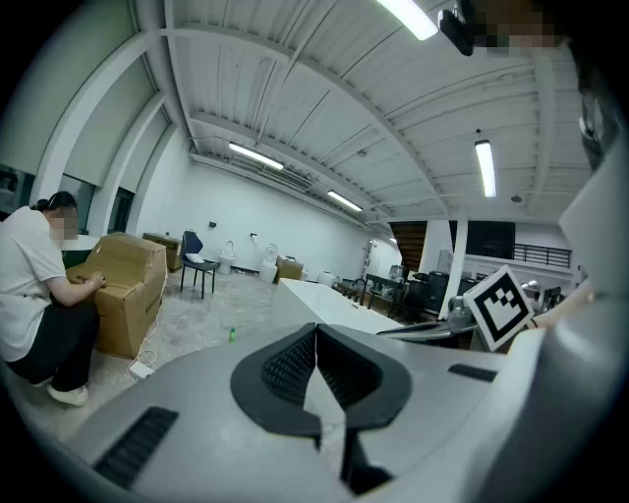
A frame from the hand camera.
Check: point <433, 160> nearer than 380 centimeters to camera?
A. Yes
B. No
A
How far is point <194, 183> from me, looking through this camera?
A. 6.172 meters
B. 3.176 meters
B
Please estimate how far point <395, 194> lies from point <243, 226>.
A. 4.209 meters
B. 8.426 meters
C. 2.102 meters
A
